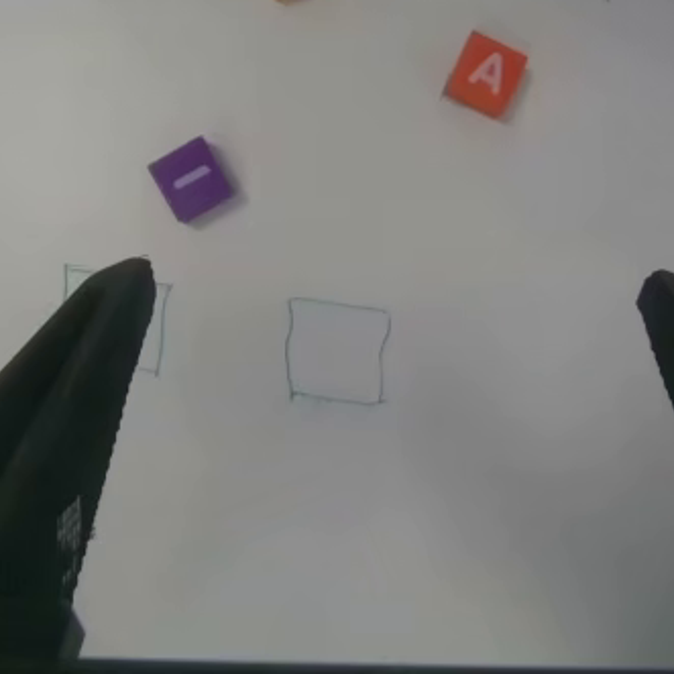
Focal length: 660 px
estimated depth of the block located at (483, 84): 310 millimetres
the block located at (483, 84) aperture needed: 30 millimetres
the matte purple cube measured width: 28 millimetres
